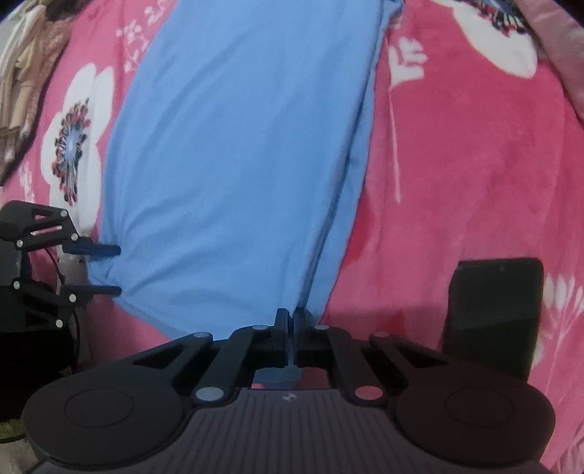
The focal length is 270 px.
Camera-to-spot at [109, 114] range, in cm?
22.7cm from the camera.

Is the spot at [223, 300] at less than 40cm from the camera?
yes

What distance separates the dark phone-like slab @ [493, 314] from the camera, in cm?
About 14.0cm.

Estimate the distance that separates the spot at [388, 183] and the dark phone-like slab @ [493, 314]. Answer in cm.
Approximately 11.4cm.

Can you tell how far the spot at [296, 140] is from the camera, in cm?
Its depth is about 16.9cm.

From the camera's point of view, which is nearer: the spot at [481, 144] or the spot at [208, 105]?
The spot at [481, 144] is closer.

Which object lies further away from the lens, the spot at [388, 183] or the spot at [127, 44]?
The spot at [127, 44] is further away.

